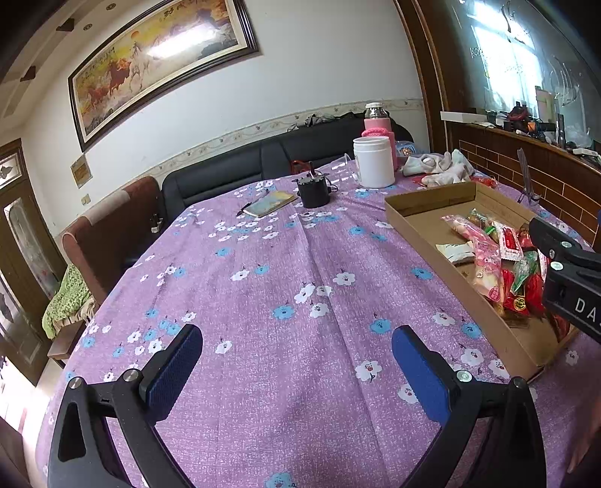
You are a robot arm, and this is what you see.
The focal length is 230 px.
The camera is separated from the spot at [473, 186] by 12 inches.
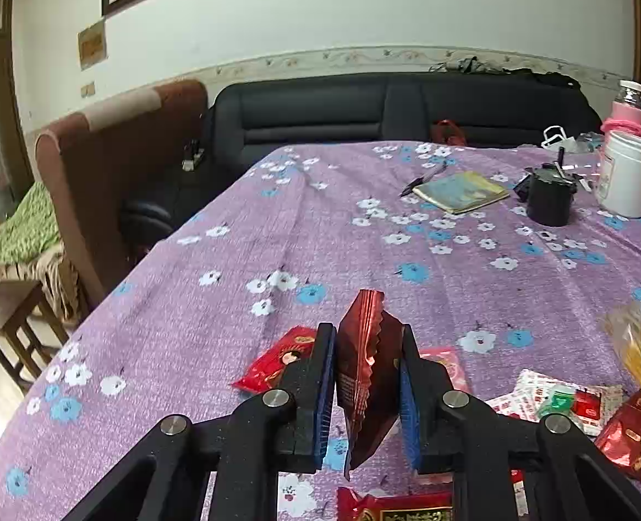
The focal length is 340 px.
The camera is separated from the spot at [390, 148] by 23 inches.
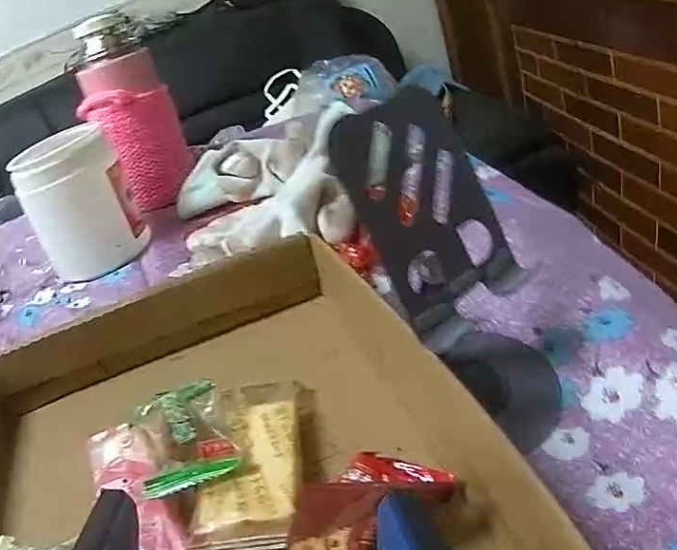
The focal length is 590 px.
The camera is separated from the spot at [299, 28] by 56 inches.
